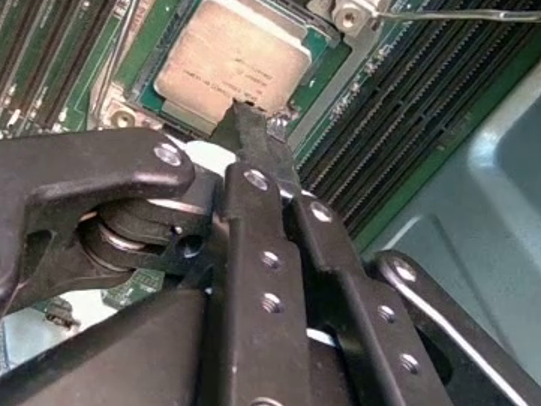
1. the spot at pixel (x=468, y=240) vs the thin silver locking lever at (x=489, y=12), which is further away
the spot at pixel (x=468, y=240)
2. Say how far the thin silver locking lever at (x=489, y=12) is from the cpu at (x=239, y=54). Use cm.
7.6 centimetres
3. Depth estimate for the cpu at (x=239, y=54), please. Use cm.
19.2 centimetres
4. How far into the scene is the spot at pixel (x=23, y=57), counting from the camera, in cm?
18.9 centimetres
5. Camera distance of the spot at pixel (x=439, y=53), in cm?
20.6 centimetres
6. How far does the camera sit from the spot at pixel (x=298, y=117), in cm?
21.7 centimetres
